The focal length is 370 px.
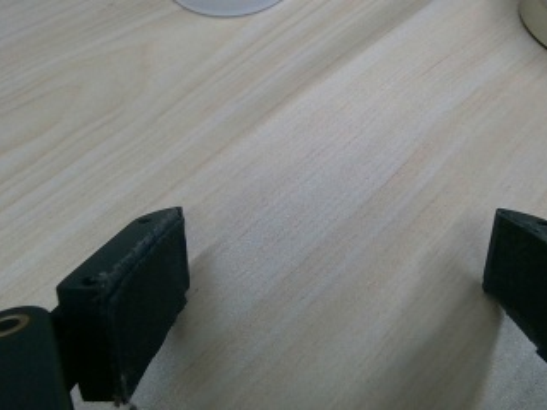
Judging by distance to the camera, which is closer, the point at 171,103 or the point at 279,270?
the point at 279,270

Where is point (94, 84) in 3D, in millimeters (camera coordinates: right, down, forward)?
(-67, -45, 145)

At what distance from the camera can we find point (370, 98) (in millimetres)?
133

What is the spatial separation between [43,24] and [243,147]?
0.110 meters

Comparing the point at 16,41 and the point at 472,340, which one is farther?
the point at 16,41

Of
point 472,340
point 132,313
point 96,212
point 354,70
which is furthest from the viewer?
point 354,70

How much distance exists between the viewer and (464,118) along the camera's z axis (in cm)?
12.6

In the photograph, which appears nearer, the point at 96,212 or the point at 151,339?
the point at 151,339

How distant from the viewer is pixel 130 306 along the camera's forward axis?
2.64 inches

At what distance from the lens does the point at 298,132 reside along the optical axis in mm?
128

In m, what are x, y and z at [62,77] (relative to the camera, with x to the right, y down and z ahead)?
(-0.080, -0.049, 0.148)

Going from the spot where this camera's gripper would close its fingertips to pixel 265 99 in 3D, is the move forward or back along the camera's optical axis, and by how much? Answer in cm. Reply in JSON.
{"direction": "forward", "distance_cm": 2.4}

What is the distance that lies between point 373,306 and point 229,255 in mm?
43

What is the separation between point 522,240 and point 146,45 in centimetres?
14.9

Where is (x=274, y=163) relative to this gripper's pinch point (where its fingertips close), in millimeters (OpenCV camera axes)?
(-19, -21, 11)

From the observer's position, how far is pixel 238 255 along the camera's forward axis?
0.109 meters

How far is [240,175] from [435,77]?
0.083 metres

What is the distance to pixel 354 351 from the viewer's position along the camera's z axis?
0.310ft

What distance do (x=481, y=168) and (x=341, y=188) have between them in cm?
4.7

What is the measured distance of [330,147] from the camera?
124 millimetres

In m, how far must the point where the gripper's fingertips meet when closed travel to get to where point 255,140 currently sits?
0.042

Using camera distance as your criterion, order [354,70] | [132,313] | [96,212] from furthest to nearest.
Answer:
[354,70] → [96,212] → [132,313]

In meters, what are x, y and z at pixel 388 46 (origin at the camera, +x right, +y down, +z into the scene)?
(0.046, -0.064, 0.145)

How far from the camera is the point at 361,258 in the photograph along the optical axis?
106mm

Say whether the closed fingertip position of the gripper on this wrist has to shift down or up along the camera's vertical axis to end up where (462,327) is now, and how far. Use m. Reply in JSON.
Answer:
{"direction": "down", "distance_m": 0.025}

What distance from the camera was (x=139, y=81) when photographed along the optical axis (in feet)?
0.475

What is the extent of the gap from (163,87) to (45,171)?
49 mm
